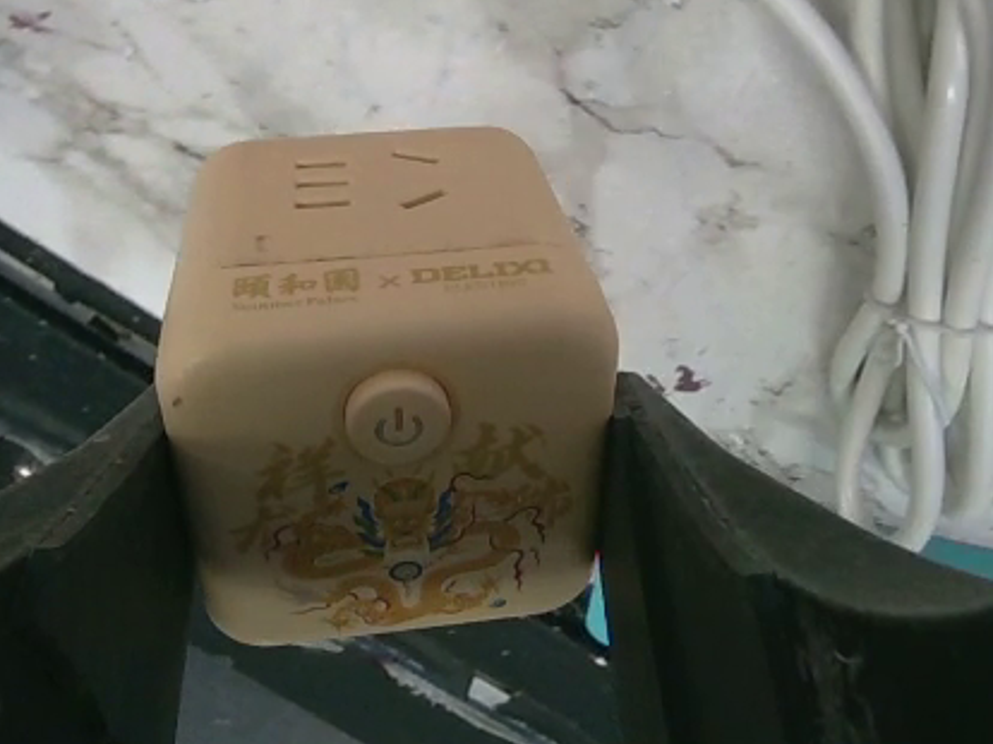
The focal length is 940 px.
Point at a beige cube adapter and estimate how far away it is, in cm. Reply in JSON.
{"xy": [389, 346], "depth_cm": 11.0}
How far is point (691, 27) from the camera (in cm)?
22.9
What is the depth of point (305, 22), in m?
0.255
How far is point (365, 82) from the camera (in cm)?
25.9
